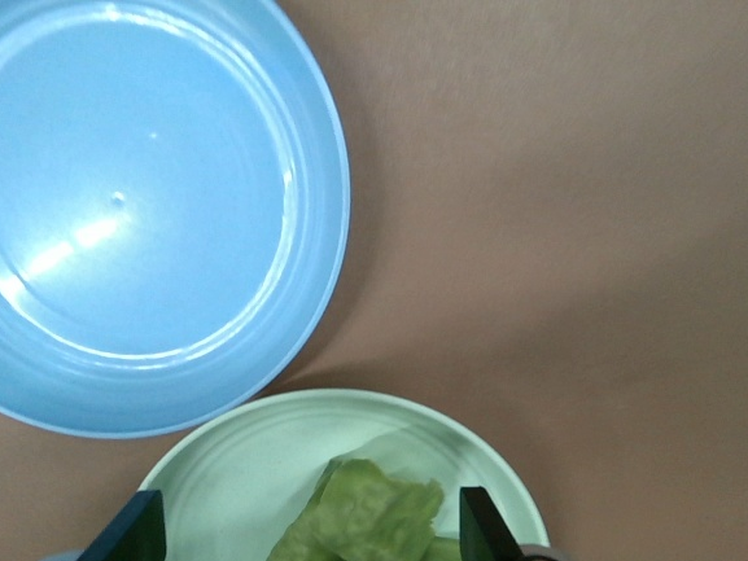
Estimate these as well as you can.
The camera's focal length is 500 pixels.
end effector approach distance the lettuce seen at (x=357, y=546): 3.4 centimetres
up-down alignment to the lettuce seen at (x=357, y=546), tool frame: down by 3.9 centimetres
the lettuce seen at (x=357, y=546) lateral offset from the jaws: right by 1.5 centimetres
